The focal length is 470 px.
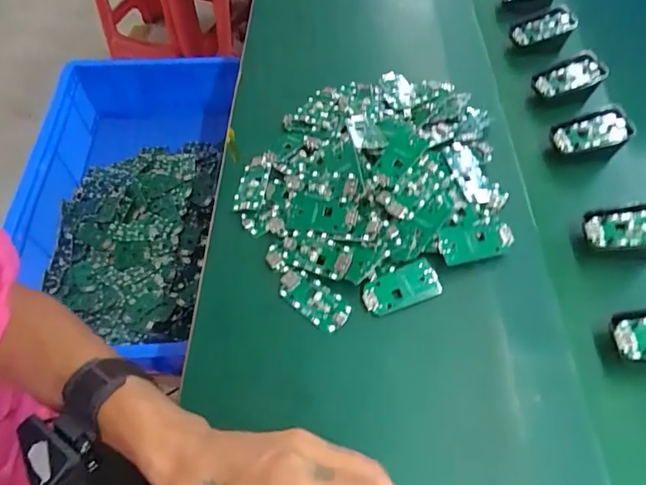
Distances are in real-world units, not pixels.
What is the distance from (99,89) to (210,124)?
25.7 cm

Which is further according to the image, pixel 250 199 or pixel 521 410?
pixel 250 199

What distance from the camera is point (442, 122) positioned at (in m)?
0.466

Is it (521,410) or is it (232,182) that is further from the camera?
(232,182)

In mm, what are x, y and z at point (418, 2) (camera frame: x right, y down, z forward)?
(157, -393, 770)

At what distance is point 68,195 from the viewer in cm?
88.5

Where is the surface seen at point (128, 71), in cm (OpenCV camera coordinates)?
(-41.8, -36.8, 100.9)

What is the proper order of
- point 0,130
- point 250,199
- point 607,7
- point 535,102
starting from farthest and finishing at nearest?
point 0,130 > point 607,7 > point 535,102 > point 250,199

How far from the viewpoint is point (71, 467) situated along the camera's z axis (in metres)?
0.294

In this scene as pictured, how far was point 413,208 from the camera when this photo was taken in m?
0.409

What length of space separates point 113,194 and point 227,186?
0.498 meters

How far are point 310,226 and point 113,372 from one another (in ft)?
0.622

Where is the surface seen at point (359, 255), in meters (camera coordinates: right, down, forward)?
(0.030, 0.011, 0.391)

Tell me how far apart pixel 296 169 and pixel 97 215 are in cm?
54.0

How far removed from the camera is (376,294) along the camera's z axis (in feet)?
1.265

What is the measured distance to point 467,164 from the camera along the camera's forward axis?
436mm

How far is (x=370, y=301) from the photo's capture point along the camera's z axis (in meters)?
0.379

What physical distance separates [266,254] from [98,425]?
0.181 meters

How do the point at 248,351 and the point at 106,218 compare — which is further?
the point at 106,218

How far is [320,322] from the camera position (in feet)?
1.239

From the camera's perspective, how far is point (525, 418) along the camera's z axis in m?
0.350

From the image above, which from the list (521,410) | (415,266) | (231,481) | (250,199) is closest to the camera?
(231,481)

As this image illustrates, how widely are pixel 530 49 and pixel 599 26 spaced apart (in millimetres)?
303
